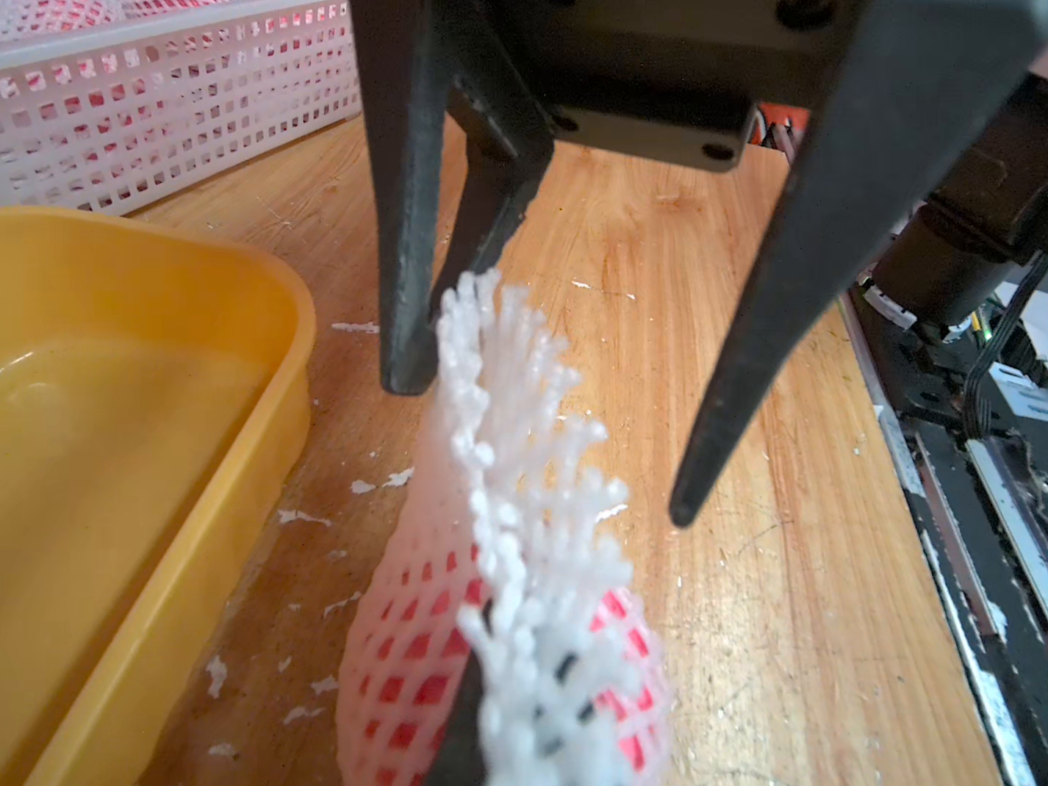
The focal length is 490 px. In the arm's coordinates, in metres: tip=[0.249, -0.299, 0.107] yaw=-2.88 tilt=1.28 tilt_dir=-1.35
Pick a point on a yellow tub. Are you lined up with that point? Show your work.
Yellow tub: at (63, 406)
Where the gripper would land if lowered vertically: (491, 730)
Offset right in the picture: about -0.185 m
Offset up in the picture: about 0.098 m
Picture right, in the arm's axes = (cos(yaw), sin(yaw)) = (cos(-2.88), sin(-2.88)) = (-0.966, -0.259)
Picture up, in the arm's axes = (-sin(yaw), cos(yaw)) = (0.259, -0.966)
Move = offset right * picture right + offset up * picture up = -0.185 * (-0.966, -0.259) + 0.098 * (0.259, -0.966) = (0.204, -0.047) m
New position = tip + move = (0.249, -0.299) + (0.204, -0.047) = (0.453, -0.346) m
Length of the move = sqrt(0.204^2 + (-0.047)^2) = 0.209 m
Lined up (within 0.02 m)? 0.209 >= 0.02, so no
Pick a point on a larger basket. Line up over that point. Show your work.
Larger basket: at (92, 119)
Where the gripper would land if lowered vertically: (491, 730)
Offset right in the picture: about -0.220 m
Offset up in the picture: about 0.223 m
Picture right, in the arm's axes = (cos(yaw), sin(yaw)) = (cos(-2.88), sin(-2.88)) = (-0.966, -0.259)
Picture up, in the arm's axes = (-sin(yaw), cos(yaw)) = (0.259, -0.966)
Move = offset right * picture right + offset up * picture up = -0.220 * (-0.966, -0.259) + 0.223 * (0.259, -0.966) = (0.270, -0.158) m
New position = tip + move = (0.249, -0.299) + (0.270, -0.158) = (0.519, -0.457) m
Length of the move = sqrt(0.270^2 + (-0.158)^2) = 0.313 m
Lined up before moving (within 0.02 m)? 0.313 >= 0.02, so no
